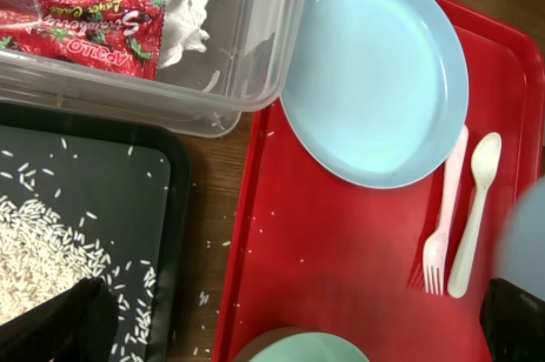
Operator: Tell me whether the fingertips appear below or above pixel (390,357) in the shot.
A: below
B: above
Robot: B
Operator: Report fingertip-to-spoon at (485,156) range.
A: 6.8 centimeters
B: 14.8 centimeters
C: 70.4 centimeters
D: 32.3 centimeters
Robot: D
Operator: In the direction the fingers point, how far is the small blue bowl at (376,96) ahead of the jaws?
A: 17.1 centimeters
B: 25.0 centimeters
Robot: B
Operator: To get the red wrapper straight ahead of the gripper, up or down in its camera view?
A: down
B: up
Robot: B
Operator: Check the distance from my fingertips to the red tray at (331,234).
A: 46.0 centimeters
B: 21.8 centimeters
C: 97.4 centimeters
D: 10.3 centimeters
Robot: B
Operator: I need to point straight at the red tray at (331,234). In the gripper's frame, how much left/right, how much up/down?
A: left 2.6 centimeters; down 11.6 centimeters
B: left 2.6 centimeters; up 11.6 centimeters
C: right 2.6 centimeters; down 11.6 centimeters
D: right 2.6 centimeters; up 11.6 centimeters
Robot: C
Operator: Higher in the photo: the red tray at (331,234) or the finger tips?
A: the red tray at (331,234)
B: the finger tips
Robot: A
